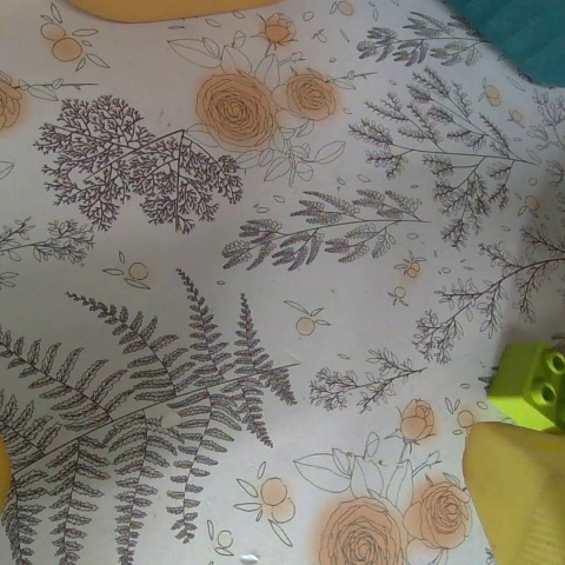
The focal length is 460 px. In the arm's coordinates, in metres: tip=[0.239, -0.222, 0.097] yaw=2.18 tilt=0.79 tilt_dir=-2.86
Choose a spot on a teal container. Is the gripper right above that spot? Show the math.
Teal container: at (547, 38)
Spot straight below the gripper: (166, 438)
Gap right in the picture: about 0.196 m
Gap up in the picture: about 0.201 m
Picture right, in the arm's axes = (cos(yaw), sin(yaw)) = (cos(2.18), sin(2.18)) = (-0.572, 0.820)
Picture up, in the arm's axes = (-sin(yaw), cos(yaw)) = (-0.820, -0.572)
Move = gap right * picture right + gap up * picture up = 0.196 * (-0.572, 0.820) + 0.201 * (-0.820, -0.572) = (-0.277, 0.046) m
Goal = tip + move = (0.239, -0.222) + (-0.277, 0.046) = (-0.038, -0.176) m
Length of the move = sqrt((-0.277)^2 + 0.046^2) = 0.281 m
Lined up (within 0.02 m)? 0.281 >= 0.02, so no
